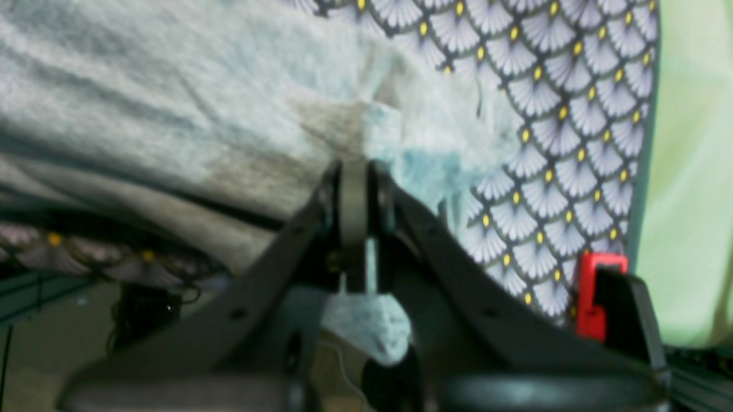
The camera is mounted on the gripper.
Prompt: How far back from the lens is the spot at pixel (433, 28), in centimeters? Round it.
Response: 18 centimeters

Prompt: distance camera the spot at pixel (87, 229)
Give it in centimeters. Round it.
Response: 14 centimeters

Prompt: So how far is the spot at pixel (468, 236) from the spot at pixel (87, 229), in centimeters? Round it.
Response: 20 centimeters

